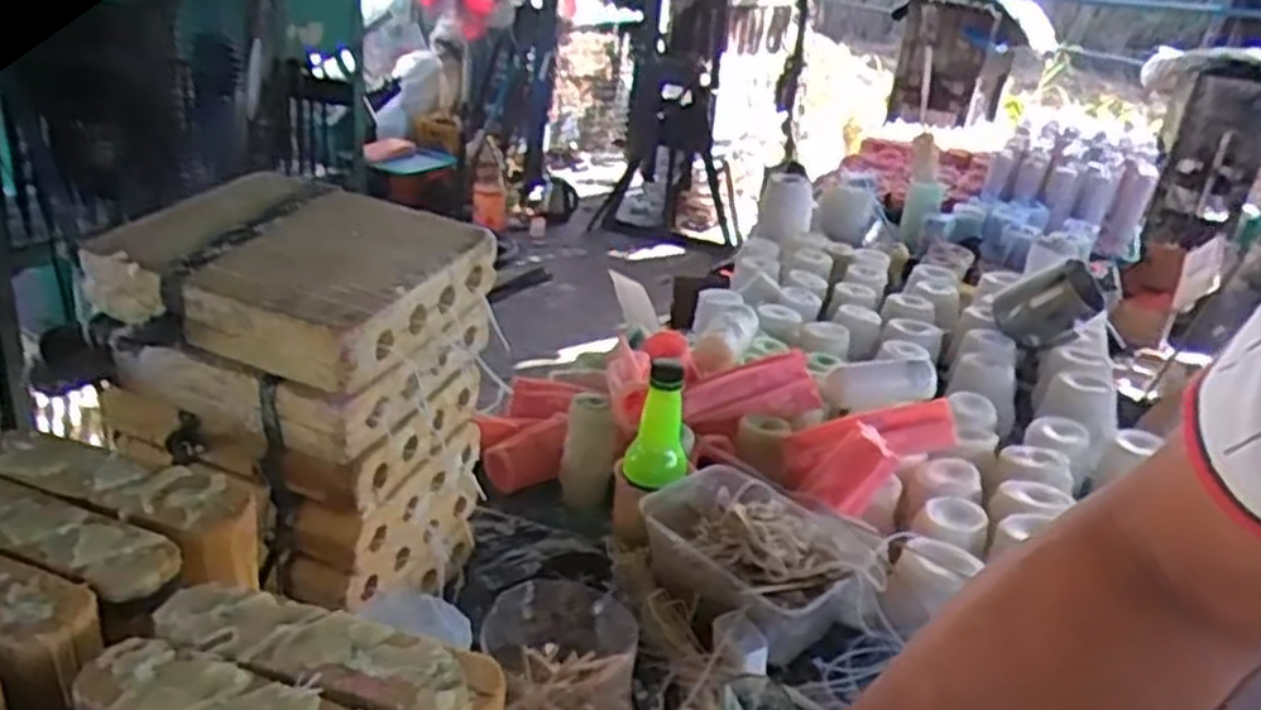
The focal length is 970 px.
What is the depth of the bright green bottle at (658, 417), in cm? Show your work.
Endpoints: (656, 358), (656, 490)
True span ≈ 11.6 cm
Apparent span = 490 - 358 = 132 px
Depth = focal length · true span / apparent span = 970 · 11.6 / 132 = 85.2 cm
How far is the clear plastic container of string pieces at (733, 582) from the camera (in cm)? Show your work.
Endpoints: (640, 506), (874, 611)
True span ≈ 21.1 cm
Apparent span = √((874 - 640)² + (611 - 506)²) = 256 px
Depth = focal length · true span / apparent span = 970 · 21.1 / 256 = 79.9 cm
